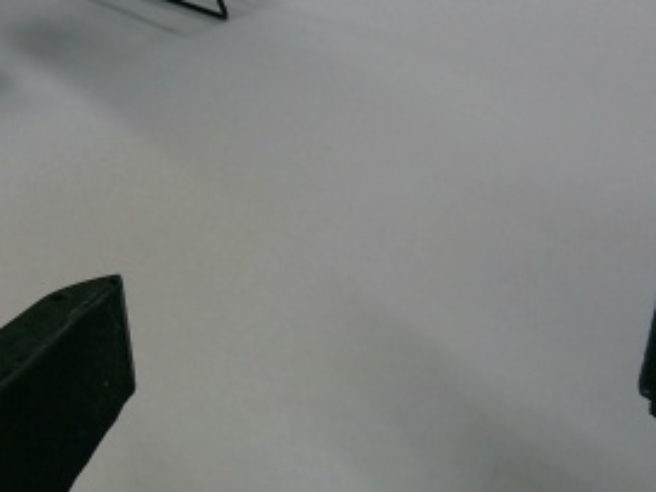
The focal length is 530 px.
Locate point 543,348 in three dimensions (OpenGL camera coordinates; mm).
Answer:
(68, -32, -163)

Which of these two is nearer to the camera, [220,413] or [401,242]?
[220,413]

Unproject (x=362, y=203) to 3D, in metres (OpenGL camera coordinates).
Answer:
(0.015, 0.018, -0.220)

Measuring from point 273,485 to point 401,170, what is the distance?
0.14 meters

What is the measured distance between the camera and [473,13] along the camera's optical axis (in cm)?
29.8

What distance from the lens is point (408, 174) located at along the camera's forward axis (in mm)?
225

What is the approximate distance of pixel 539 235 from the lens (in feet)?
0.62

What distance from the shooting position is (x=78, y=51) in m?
0.38

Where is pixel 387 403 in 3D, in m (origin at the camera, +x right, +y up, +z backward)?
(0.019, -0.049, -0.162)

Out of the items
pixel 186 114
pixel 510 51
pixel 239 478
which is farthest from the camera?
pixel 186 114

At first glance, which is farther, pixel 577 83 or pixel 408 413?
pixel 577 83

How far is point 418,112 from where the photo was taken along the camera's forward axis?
0.25 meters

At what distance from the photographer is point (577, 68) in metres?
0.25

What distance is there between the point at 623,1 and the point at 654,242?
16.7cm

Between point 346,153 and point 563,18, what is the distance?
0.14 metres

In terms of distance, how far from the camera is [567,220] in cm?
19.2

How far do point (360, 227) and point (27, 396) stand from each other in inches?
6.17

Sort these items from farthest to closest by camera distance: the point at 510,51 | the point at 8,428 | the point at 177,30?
the point at 177,30 > the point at 510,51 > the point at 8,428

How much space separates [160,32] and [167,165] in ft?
0.50

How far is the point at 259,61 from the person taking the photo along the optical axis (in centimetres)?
31.4

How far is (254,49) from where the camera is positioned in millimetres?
325

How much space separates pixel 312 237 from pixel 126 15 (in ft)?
0.96

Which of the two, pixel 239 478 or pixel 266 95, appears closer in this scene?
pixel 239 478
